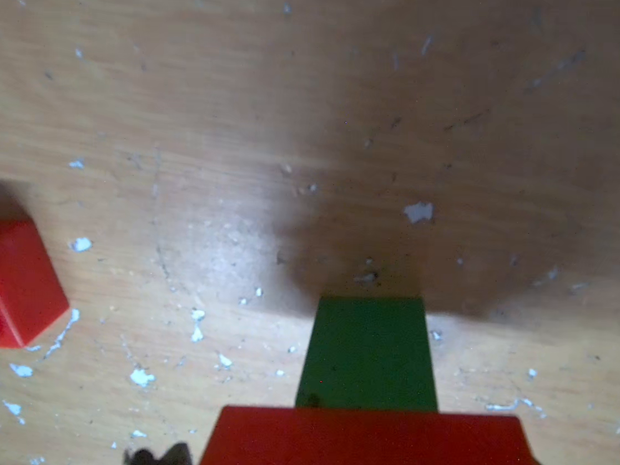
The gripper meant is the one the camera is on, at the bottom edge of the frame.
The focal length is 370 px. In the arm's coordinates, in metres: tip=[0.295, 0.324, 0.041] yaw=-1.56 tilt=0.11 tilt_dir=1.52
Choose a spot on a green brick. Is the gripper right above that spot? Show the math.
Green brick: at (367, 368)
Where the gripper would land: (347, 363)
Gap right in the picture ≈ 0.007 m
Gap up in the picture ≈ 0.023 m
Picture right, in the arm's axes = (cos(yaw), sin(yaw)) = (cos(-1.56), sin(-1.56)) = (0.011, -1.000)
Picture up, in the arm's axes = (-sin(yaw), cos(yaw)) = (1.000, 0.011)
Move = gap right × picture right + gap up × picture up = 0.007 × (0.011, -1.000) + 0.023 × (1.000, 0.011) = (0.023, -0.007) m
Target = tip + move = (0.295, 0.324) + (0.023, -0.007) = (0.318, 0.317) m
Length of the move = √(0.023² + (-0.007)²) = 0.024 m
Lined up (within 0.02 m)? 0.024 ≥ 0.02, so no
